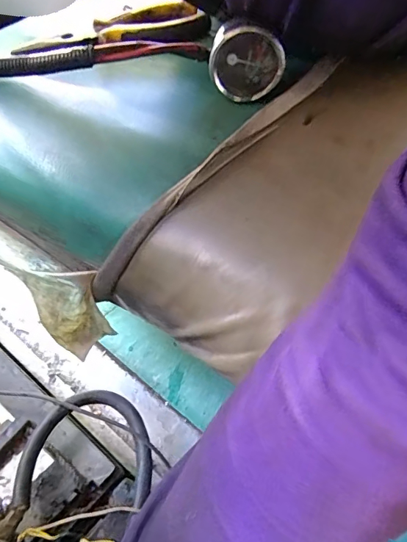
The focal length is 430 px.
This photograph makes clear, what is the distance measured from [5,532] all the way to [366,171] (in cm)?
40.0

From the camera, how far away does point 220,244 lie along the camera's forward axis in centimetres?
26.1

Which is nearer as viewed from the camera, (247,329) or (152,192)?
(247,329)

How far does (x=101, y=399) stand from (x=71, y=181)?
0.815ft

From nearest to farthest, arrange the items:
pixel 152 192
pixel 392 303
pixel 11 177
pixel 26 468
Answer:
1. pixel 392 303
2. pixel 152 192
3. pixel 11 177
4. pixel 26 468

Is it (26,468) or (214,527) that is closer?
(214,527)

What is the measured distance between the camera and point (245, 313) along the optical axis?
25.2 cm

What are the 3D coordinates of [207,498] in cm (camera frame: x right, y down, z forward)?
(0.2, 10.8, 20.7)

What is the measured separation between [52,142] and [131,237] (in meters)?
0.096

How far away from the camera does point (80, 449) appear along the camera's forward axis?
441mm

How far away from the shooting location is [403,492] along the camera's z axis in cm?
14.5

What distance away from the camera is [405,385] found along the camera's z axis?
0.469 ft

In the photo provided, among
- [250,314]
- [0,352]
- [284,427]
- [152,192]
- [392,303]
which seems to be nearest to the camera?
[392,303]

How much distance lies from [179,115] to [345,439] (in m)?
0.263

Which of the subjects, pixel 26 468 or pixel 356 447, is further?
pixel 26 468

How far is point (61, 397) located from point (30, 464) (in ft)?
0.488

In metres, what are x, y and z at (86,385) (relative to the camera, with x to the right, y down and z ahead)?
(-0.151, 0.149, 0.561)

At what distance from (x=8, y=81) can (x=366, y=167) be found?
10.70 inches

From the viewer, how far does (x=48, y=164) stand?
0.301 m

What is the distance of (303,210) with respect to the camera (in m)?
0.271

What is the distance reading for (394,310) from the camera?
14.7 centimetres

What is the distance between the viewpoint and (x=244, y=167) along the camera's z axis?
0.291m

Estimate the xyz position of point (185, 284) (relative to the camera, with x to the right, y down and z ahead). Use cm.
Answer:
(-1.1, 0.8, 26.7)
